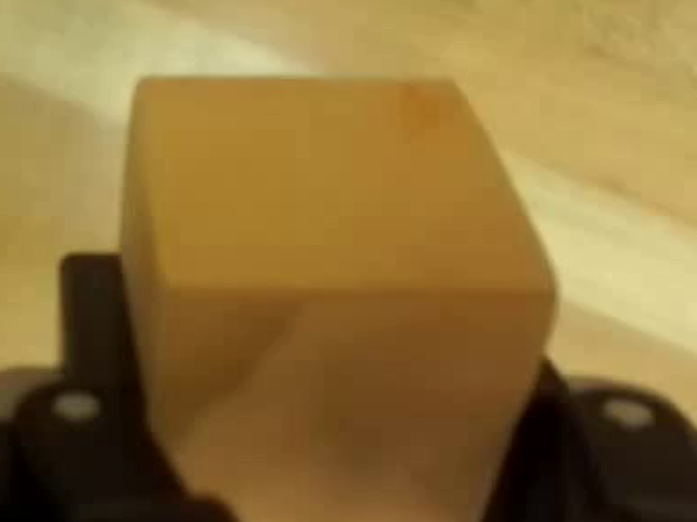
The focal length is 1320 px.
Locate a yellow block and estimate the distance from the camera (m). 348,274, 0.120 m
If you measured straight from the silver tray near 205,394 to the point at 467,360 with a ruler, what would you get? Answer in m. not in frame
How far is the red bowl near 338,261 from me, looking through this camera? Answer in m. no red bowl in view
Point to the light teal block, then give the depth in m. not visible
